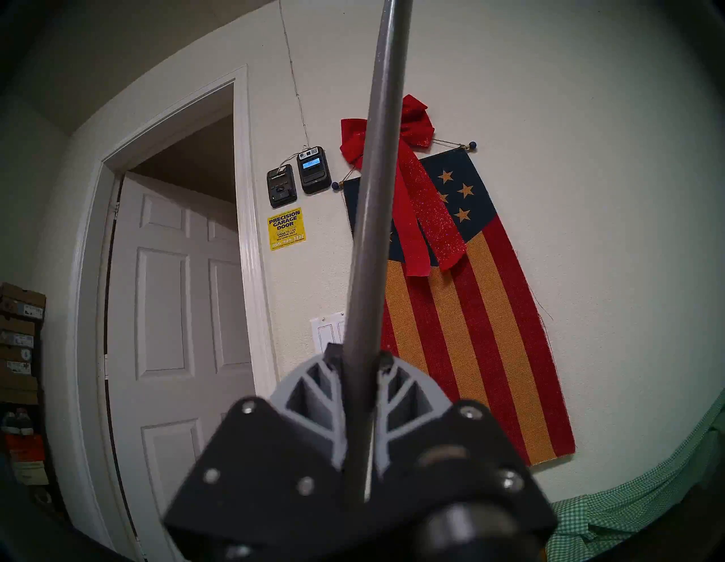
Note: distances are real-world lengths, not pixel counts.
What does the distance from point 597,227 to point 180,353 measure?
33.3 cm

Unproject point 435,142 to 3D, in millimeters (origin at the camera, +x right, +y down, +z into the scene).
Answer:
(56, -103, 199)

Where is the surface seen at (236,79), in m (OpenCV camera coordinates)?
(-0.137, -0.221, 0.271)

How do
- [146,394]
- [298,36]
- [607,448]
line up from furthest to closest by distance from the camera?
[298,36], [146,394], [607,448]

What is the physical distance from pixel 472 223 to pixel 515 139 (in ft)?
0.260

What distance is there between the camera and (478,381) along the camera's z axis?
14.7cm

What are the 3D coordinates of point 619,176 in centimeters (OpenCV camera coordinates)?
(18.3, -7.3, 16.1)

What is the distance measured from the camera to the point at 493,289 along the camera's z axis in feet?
0.522

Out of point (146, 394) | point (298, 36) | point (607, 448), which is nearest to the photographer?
point (607, 448)

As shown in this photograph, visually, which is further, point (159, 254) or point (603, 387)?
point (159, 254)

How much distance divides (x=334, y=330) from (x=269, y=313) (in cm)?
5.1

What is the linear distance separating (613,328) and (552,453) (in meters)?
0.080

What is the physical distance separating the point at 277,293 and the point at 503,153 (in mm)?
190

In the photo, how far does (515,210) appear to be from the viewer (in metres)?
0.172

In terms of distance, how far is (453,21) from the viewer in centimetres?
23.7

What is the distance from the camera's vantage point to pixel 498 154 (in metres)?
0.186

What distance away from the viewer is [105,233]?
0.690 feet

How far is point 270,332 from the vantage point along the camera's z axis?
187 millimetres

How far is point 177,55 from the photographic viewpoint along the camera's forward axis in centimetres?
33.3

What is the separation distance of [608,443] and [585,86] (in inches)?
10.64

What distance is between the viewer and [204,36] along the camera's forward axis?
33.2cm

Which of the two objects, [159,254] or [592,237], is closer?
[592,237]

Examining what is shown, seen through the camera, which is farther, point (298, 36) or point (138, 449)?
point (298, 36)
